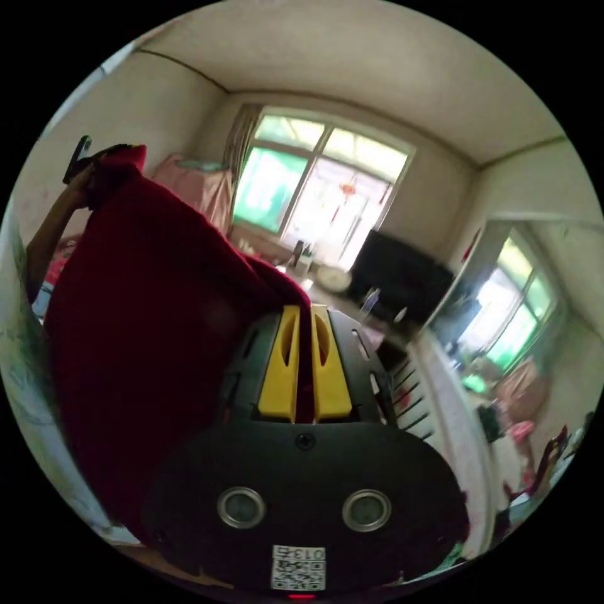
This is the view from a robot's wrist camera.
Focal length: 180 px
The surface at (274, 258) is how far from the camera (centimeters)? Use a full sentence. Measured from the camera, the surface at (274, 258) is 201.9 centimeters away.
